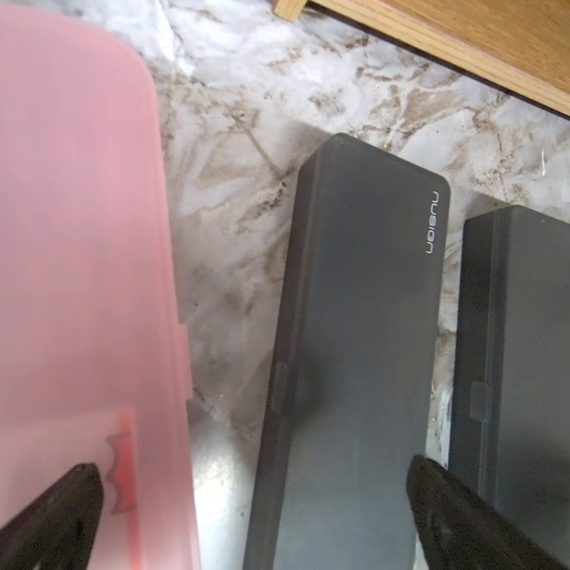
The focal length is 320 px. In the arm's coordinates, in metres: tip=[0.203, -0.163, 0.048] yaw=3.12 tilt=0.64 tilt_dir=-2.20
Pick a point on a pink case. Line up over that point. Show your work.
Pink case: at (46, 366)
Going straight down, the gripper lands at: (217, 431)
Gap right in the picture ≈ -0.058 m
Gap up in the picture ≈ 0.031 m
Picture right, in the arm's axes = (cos(yaw), sin(yaw)) = (cos(3.12), sin(3.12)) = (-1.000, 0.022)
Picture up, in the arm's axes = (-sin(yaw), cos(yaw)) = (-0.022, -1.000)
Move = gap right × picture right + gap up × picture up = -0.058 × (-1.000, 0.022) + 0.031 × (-0.022, -1.000) = (0.057, -0.032) m
Target = tip + move = (0.203, -0.163) + (0.057, -0.032) = (0.260, -0.195) m
Distance to move = √(0.057² + (-0.032)²) = 0.065 m
Lined up before the move (within 0.02 m)? 0.065 ≥ 0.02, so no
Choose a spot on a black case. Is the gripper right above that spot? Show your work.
Black case: at (521, 271)
Going straight down, the gripper lands at: (217, 431)
Gap right in the picture ≈ 0.156 m
Gap up in the picture ≈ 0.064 m
Picture right, in the arm's axes = (cos(yaw), sin(yaw)) = (cos(3.12), sin(3.12)) = (-1.000, 0.022)
Picture up, in the arm's axes = (-sin(yaw), cos(yaw)) = (-0.022, -1.000)
Move = gap right × picture right + gap up × picture up = 0.156 × (-1.000, 0.022) + 0.064 × (-0.022, -1.000) = (-0.157, -0.061) m
Target = tip + move = (0.203, -0.163) + (-0.157, -0.061) = (0.046, -0.224) m
Distance to move = √((-0.157)² + (-0.061)²) = 0.168 m
Lined up (within 0.02 m)? 0.168 ≥ 0.02, so no
